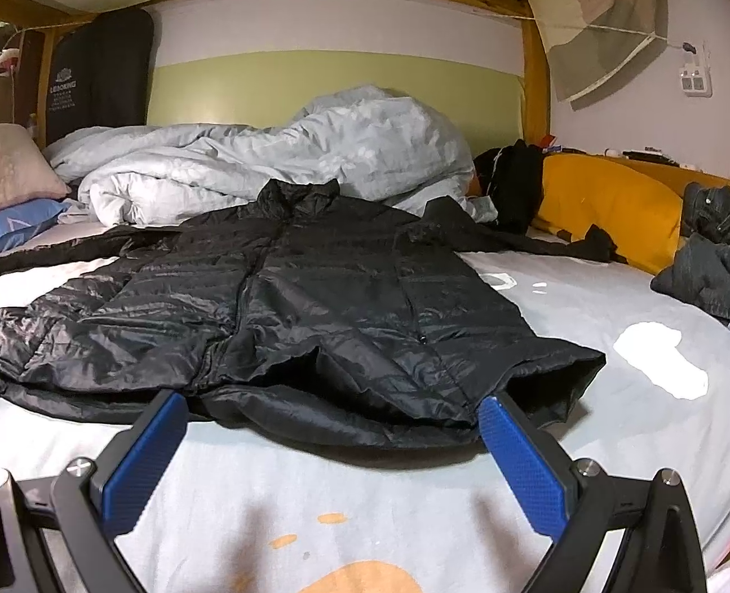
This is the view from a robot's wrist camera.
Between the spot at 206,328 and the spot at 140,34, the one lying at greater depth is the spot at 140,34.
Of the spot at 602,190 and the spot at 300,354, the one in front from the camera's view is the spot at 300,354.
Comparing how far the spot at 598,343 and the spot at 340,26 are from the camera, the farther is the spot at 340,26.
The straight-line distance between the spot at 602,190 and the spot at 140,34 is 152.6 cm.
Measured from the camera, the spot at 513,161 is 93.1 cm away.
